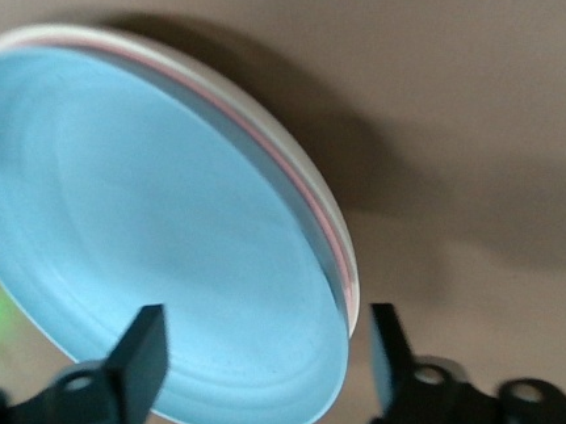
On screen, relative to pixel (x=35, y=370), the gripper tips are higher.
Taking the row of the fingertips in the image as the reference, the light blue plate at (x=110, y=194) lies above it.
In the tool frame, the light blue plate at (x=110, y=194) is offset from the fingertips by 7.6cm to the left, 2.5cm up and 7.2cm forward.
